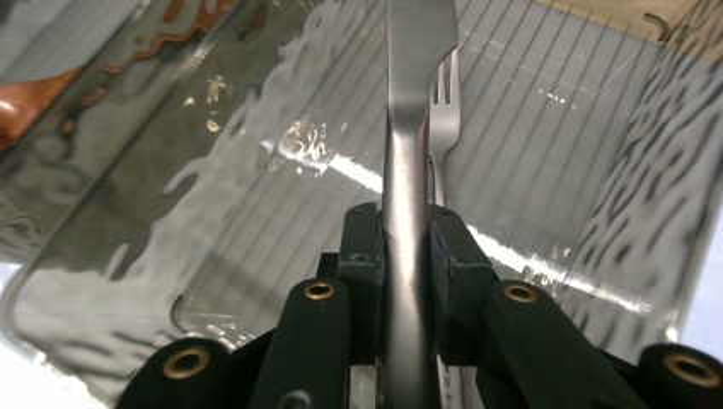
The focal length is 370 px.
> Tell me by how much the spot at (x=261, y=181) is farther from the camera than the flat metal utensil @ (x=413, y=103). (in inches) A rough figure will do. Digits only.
4
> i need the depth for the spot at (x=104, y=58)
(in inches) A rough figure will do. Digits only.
5
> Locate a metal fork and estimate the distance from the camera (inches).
(x=444, y=109), 7 inches
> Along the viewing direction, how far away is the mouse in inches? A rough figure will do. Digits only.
No mouse visible.
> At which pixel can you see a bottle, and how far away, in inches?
Not in this picture.
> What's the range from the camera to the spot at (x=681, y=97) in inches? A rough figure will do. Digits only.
5
